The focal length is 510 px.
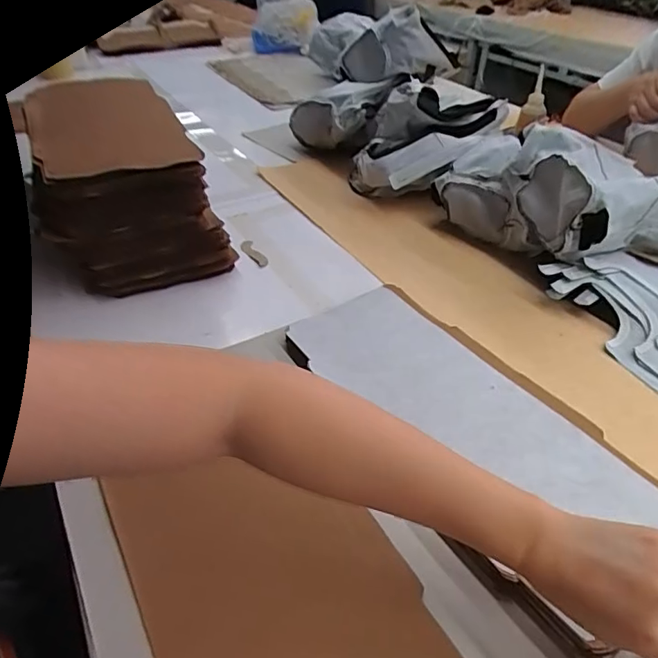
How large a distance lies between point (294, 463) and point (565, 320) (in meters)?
0.474

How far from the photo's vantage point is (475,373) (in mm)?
555

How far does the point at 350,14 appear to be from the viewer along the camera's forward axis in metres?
1.226

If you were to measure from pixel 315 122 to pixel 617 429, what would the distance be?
2.471 feet

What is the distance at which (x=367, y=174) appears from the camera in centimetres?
85.1

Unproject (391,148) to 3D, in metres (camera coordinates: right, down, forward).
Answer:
(0.103, -0.296, 0.832)

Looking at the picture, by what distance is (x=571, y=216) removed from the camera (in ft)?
2.135

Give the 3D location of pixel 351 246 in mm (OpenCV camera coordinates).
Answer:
(35, -129, 796)

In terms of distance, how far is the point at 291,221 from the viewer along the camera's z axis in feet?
2.746

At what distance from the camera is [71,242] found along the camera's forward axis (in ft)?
1.983

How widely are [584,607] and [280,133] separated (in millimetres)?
976

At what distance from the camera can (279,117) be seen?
1129 mm

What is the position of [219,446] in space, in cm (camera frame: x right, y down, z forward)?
(-7.2, 7.7, 33.3)

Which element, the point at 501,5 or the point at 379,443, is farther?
the point at 501,5

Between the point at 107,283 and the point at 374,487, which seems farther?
the point at 107,283

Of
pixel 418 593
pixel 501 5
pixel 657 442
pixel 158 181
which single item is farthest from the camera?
pixel 501 5

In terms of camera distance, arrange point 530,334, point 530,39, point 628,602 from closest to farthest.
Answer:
point 628,602 < point 530,334 < point 530,39

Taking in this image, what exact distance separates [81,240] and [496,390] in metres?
0.505

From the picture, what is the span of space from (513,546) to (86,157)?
0.655 meters

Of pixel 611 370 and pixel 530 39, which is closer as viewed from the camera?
pixel 611 370

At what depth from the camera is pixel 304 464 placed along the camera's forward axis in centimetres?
34.2

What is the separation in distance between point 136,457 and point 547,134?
668 millimetres

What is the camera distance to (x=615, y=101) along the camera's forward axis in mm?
1006
